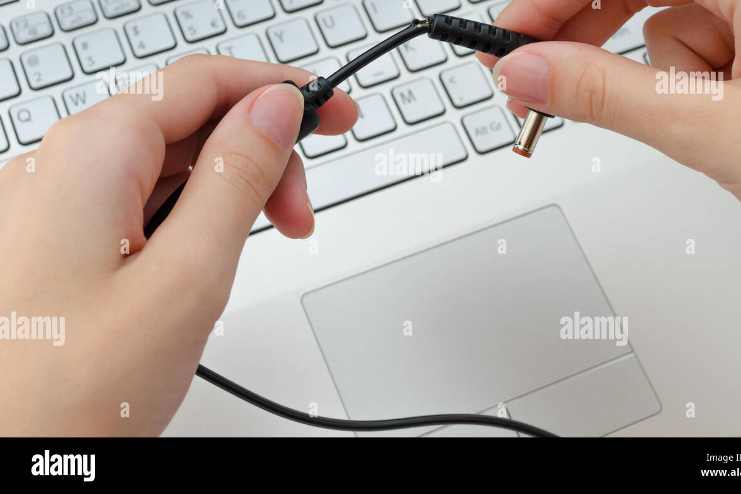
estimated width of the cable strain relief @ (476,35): 8 millimeters
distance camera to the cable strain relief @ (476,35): 264 millimeters
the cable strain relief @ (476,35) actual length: 30 millimeters
